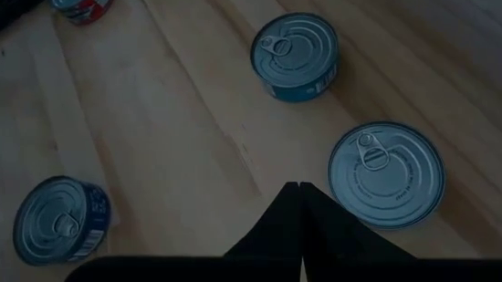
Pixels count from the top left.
The teal can at 295,55 — depth?
28.4 centimetres
For a two-finger grasp, how wide is the blue can at 60,217?
9.0 centimetres
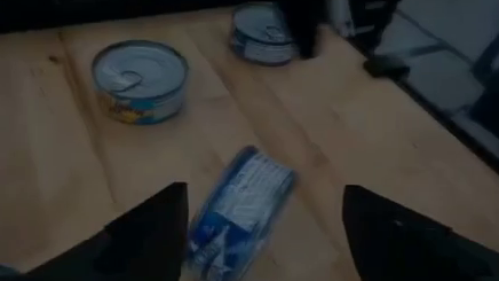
The tipped can — depth?
19.3 centimetres
For a two-finger grasp, how wide is the tipped can?
3.7 centimetres
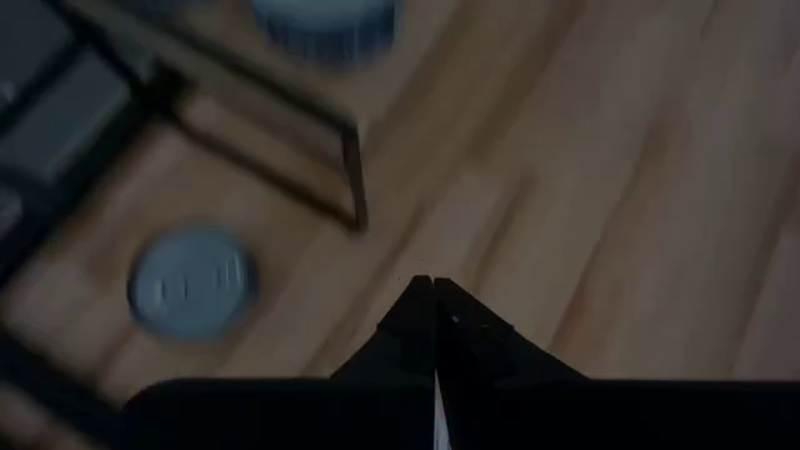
The can — depth?
29.0 centimetres
For a two-finger grasp, how wide is the can?
8.7 centimetres
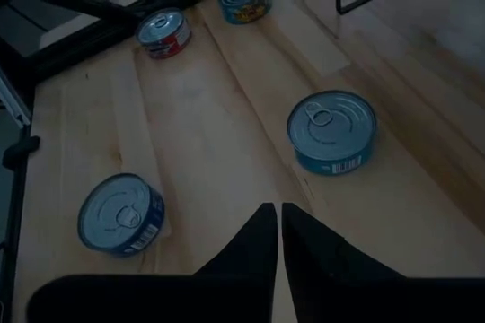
The blue tin at 124,213 — depth?
29.8 centimetres
For a two-finger grasp, how wide is the teal tin at 331,130?
8.3 centimetres
